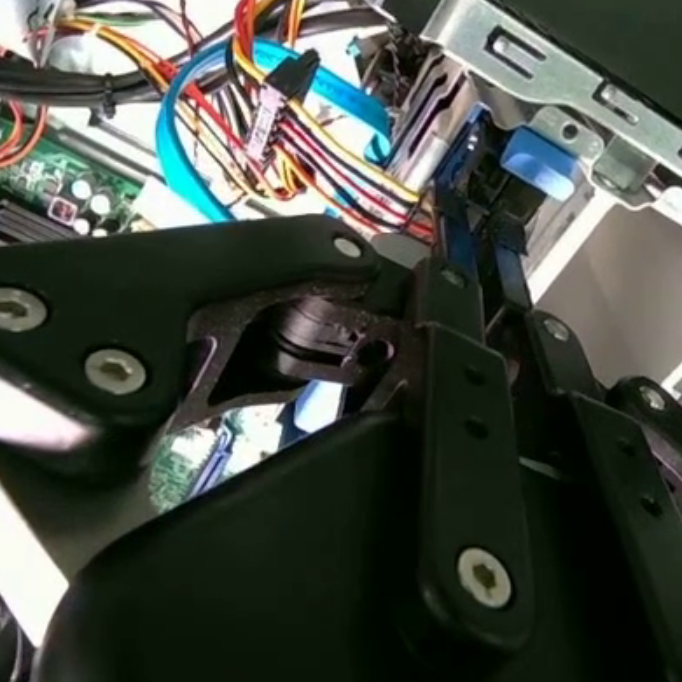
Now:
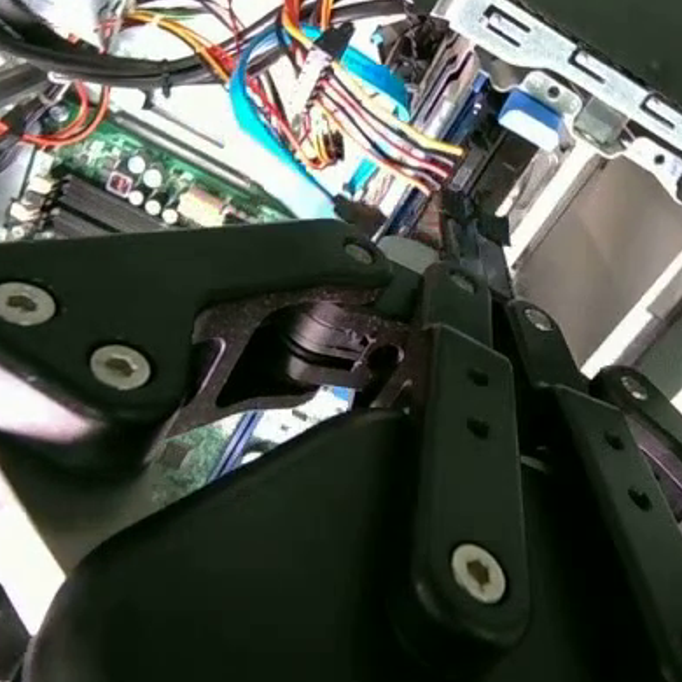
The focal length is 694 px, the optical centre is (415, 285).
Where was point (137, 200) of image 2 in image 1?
[82, 228]
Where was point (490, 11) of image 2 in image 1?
[495, 34]
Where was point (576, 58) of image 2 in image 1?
[601, 93]
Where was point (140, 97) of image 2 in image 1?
[85, 112]
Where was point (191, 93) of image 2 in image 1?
[138, 112]
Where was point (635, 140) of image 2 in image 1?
[666, 189]
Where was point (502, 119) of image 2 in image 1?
[505, 163]
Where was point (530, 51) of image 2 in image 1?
[545, 84]
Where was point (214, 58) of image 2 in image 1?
[161, 75]
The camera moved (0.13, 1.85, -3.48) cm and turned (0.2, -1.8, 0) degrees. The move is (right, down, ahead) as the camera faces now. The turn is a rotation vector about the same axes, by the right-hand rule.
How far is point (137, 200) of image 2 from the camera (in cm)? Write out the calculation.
In image 1: (82, 228)
Lens distortion: small
Without the rotation = (82, 228) rotated by (-0.2, 1.8, 0) degrees = (109, 231)
Parallax in y = 231 - 200 = 31 px
Pixels from centre = 231 - 285 = -54 px
Depth = (focal length * move down - pixels from centre * move ahead) / parallax = (694 * 1.85 - (-54) * (-3.48)) / 31 = (1283.9 - 187.92) / 31 = 1095.98 / 31 = 35.4 cm
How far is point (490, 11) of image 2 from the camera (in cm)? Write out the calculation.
In image 1: (495, 34)
Lens distortion: small
Without the rotation = (495, 34) rotated by (-0.2, 1.8, 0) degrees = (517, 36)
Parallax in x = 517 - 490 = 27 px
Pixels from centre = 517 - 415 = 102 px
Depth = (focal length * move right - pixels from centre * move ahead) / parallax = (694 * 0.13 - 102 * (-3.48)) / 27 = (90.22 - (-354.96)) / 27 = 445.18 / 27 = 16.5 cm
